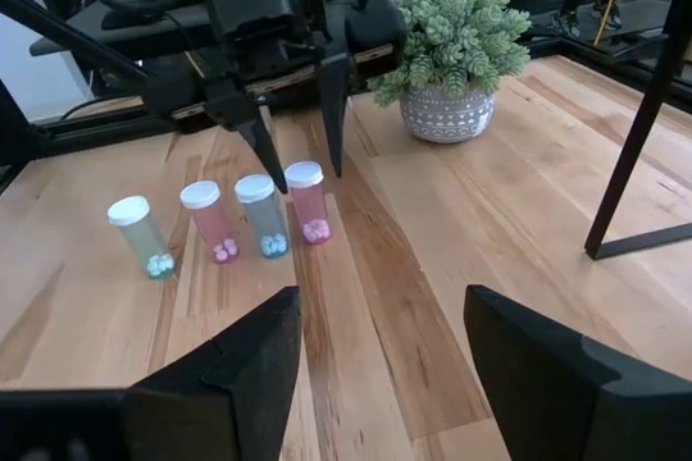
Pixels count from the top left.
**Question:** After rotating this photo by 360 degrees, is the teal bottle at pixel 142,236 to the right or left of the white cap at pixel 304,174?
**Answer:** left

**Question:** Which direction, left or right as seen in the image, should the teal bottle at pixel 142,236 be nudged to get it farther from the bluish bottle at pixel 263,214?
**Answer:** left

